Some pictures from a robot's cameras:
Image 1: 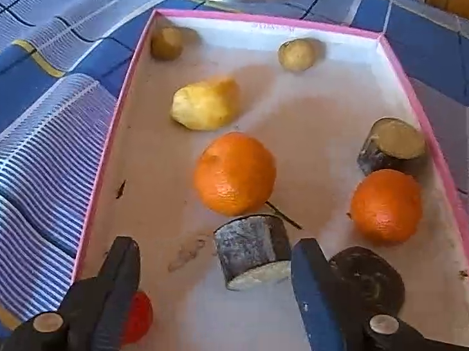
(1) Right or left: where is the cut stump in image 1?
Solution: right
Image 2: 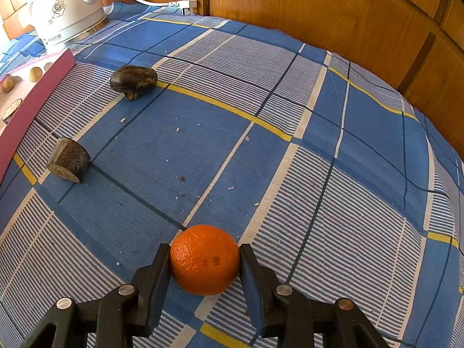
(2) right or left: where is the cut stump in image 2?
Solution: left
